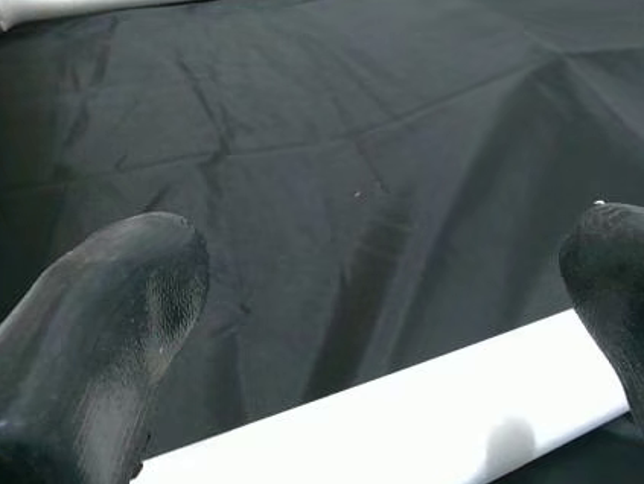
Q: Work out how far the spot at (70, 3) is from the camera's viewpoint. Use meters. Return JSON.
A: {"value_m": 0.458}
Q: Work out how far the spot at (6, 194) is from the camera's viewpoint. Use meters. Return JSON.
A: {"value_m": 0.283}
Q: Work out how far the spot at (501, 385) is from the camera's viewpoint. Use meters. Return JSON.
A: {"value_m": 0.165}
